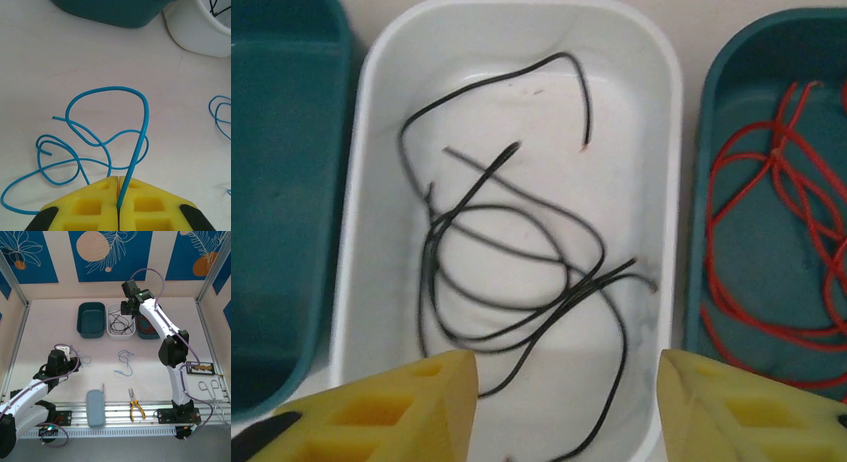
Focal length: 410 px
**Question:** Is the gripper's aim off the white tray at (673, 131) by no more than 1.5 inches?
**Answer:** No

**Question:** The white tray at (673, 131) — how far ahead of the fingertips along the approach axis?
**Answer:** About 5.0 inches

